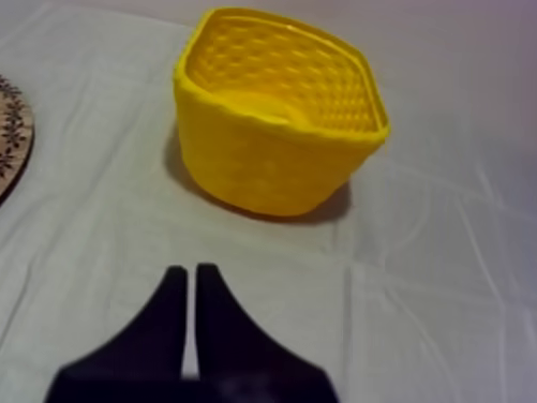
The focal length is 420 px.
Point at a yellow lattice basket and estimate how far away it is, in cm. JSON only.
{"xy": [304, 83], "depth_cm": 46.5}
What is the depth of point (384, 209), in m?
0.405
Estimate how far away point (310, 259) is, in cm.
34.1
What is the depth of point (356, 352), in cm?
28.9
